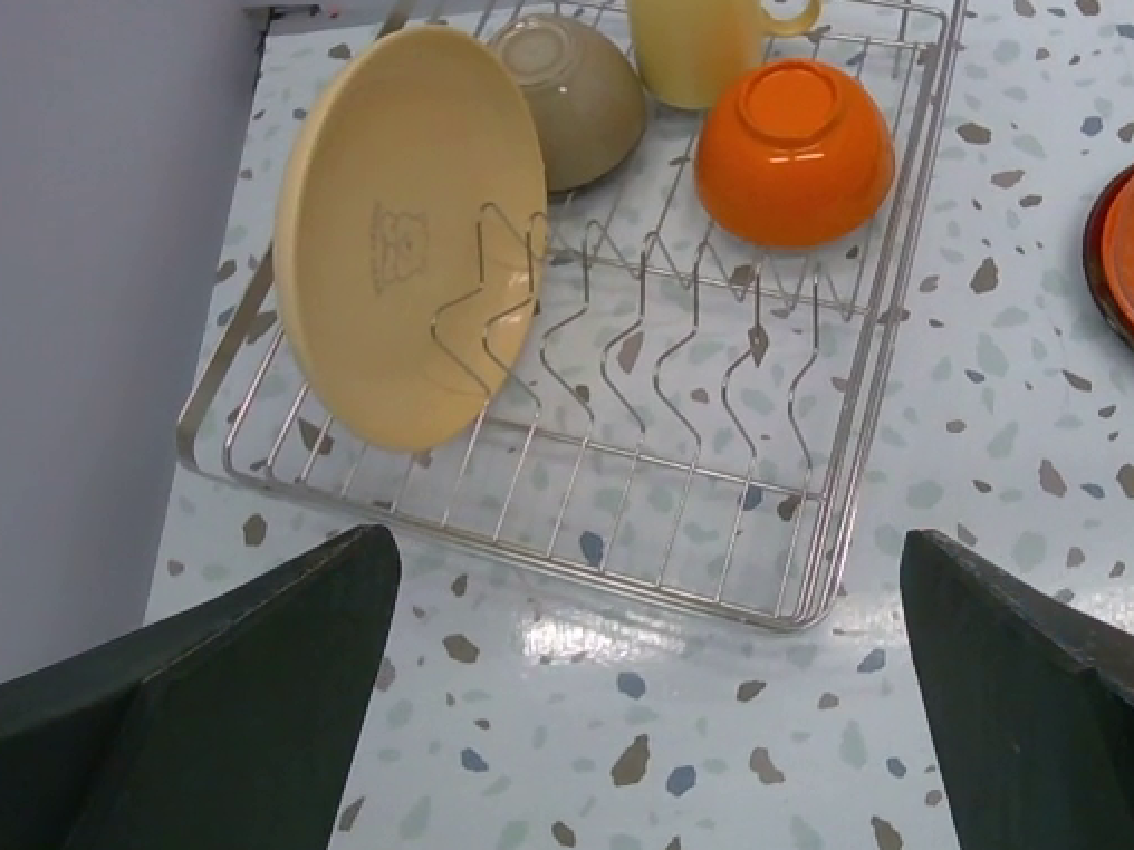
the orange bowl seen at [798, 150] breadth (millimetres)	107
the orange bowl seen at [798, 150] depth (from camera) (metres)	0.456
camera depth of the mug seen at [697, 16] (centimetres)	48.0
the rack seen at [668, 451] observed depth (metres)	0.481
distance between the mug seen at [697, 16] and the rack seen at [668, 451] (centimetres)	24.1
